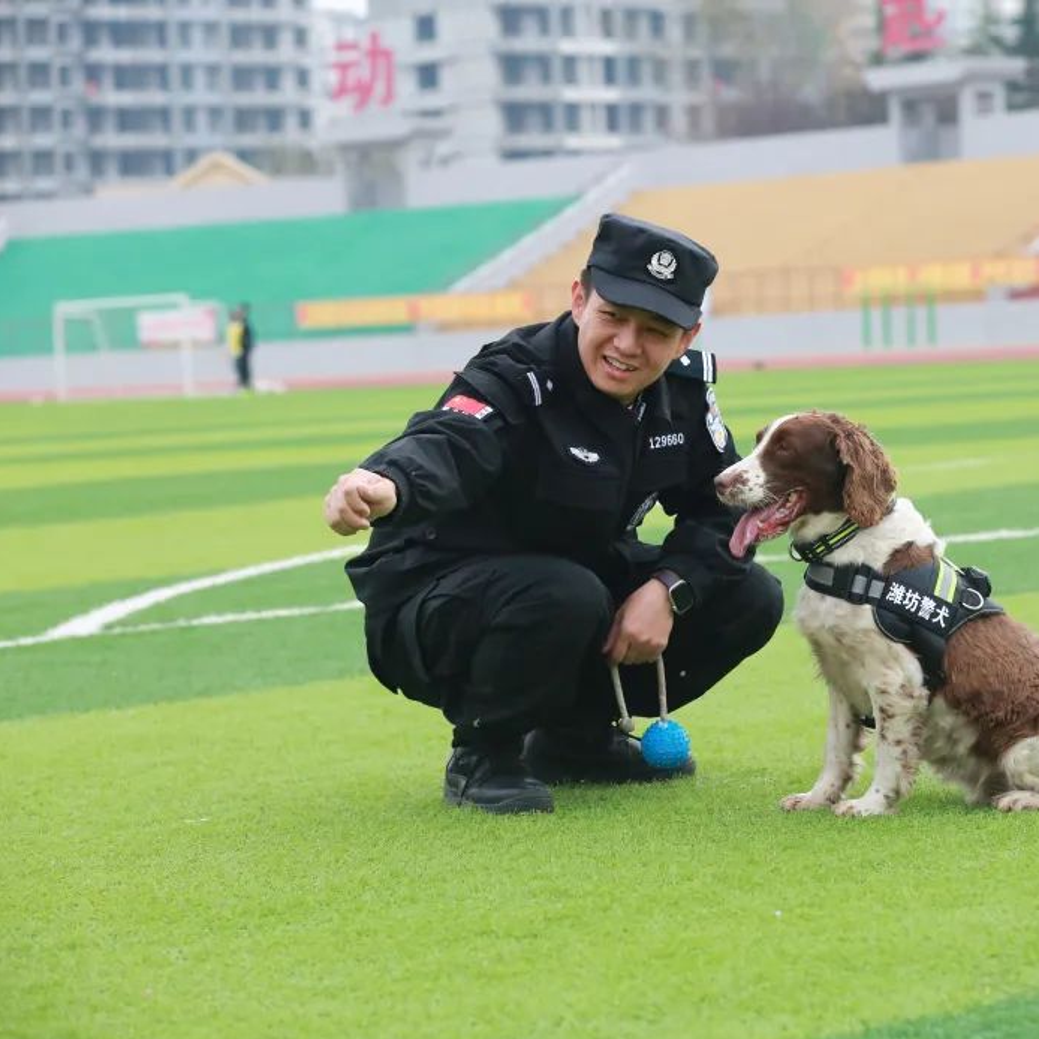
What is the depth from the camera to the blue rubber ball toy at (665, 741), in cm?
590.2
